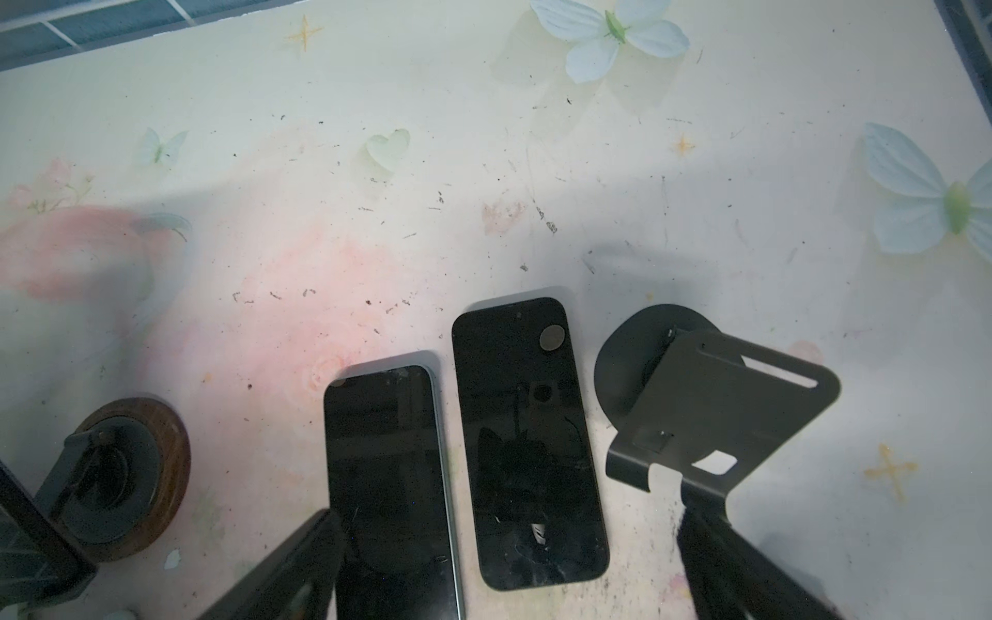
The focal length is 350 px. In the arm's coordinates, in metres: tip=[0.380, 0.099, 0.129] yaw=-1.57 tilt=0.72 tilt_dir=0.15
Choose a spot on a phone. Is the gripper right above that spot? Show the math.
Phone: at (532, 472)
Spot straight below the gripper: (526, 468)
Error right in the image ≈ 0.003 m
Error up in the image ≈ -0.002 m
Image right, in the arm's axes = (cos(yaw), sin(yaw)) = (cos(-1.57), sin(-1.57)) = (0.001, -1.000)
Image up, in the arm's axes = (-sin(yaw), cos(yaw)) = (1.000, 0.001)
Move = error right × image right + error up × image up = 0.003 × (0.001, -1.000) + (-0.002) × (1.000, 0.001) = (-0.002, -0.003) m
Target = tip + move = (0.380, 0.099) + (-0.002, -0.003) = (0.378, 0.096) m
Distance to move = √((-0.002)² + (-0.003)²) = 0.004 m
Lined up (within 0.02 m)? 0.004 < 0.02, so yes
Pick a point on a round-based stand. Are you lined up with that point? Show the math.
Round-based stand: at (119, 513)
Spot straight below the gripper: (526, 468)
Error right in the image ≈ -0.253 m
Error up in the image ≈ -0.026 m
Image right, in the arm's axes = (cos(yaw), sin(yaw)) = (cos(-1.57), sin(-1.57)) = (0.001, -1.000)
Image up, in the arm's axes = (-sin(yaw), cos(yaw)) = (1.000, 0.001)
Move = error right × image right + error up × image up = -0.253 × (0.001, -1.000) + (-0.026) × (1.000, 0.001) = (-0.026, 0.253) m
Target = tip + move = (0.380, 0.099) + (-0.026, 0.253) = (0.354, 0.352) m
Distance to move = √((-0.026)² + 0.253²) = 0.254 m
Lined up (within 0.02 m)? 0.254 ≥ 0.02, so no
